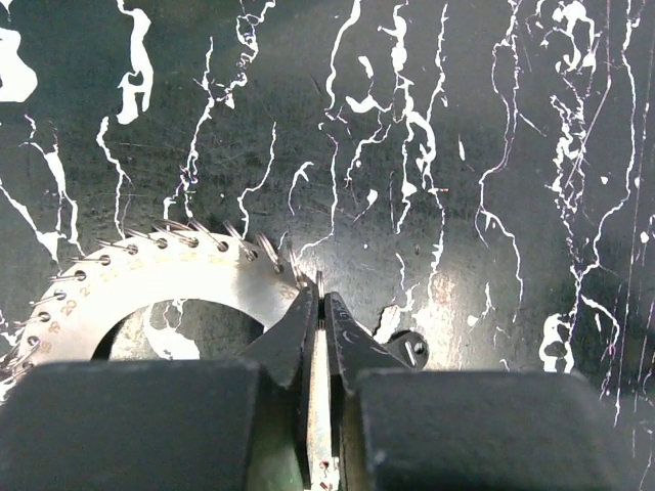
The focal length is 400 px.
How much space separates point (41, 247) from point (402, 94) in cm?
18.7

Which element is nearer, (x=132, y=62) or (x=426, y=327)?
(x=132, y=62)

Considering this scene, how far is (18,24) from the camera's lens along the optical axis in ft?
0.55

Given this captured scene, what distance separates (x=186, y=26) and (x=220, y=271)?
11.6cm

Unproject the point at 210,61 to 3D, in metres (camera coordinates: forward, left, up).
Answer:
(0.187, 0.056, 0.089)

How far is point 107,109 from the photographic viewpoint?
6.95 inches

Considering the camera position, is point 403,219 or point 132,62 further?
point 403,219

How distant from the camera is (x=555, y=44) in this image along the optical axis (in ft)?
0.78

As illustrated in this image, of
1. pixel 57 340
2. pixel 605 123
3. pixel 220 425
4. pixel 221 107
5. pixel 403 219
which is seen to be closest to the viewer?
pixel 220 425

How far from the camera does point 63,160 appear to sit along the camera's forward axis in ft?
0.57

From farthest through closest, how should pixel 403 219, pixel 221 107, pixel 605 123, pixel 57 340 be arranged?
pixel 605 123
pixel 403 219
pixel 221 107
pixel 57 340

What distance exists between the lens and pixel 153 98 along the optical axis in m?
0.18

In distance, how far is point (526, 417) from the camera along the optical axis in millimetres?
35

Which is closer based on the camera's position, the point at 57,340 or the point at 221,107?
the point at 57,340

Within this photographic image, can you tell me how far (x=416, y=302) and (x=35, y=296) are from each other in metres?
0.18

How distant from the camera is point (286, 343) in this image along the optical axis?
90mm

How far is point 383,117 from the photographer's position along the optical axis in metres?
0.21

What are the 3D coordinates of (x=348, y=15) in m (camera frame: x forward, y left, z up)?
(0.204, -0.010, 0.120)

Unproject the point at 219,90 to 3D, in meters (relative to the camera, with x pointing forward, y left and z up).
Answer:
(0.188, 0.052, 0.075)

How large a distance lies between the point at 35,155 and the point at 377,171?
0.16 meters

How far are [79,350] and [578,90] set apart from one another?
0.998 feet

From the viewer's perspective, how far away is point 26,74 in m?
0.17

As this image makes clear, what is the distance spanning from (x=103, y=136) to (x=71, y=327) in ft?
0.28
